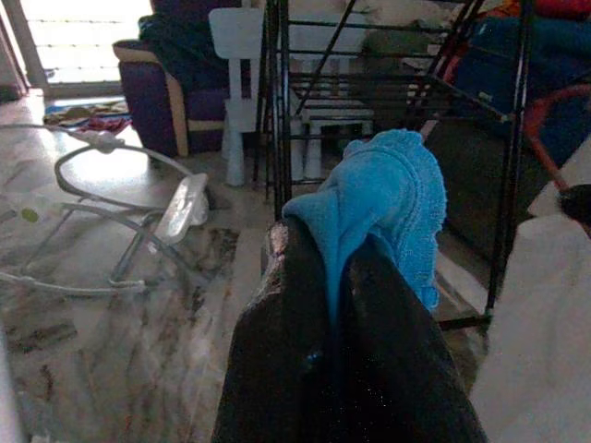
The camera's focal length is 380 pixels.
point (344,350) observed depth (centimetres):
7
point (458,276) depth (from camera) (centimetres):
114
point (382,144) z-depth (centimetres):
10
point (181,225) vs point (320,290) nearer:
point (320,290)
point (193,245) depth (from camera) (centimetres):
115
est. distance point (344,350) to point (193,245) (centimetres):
114
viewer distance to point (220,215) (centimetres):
128
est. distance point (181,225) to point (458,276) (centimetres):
82
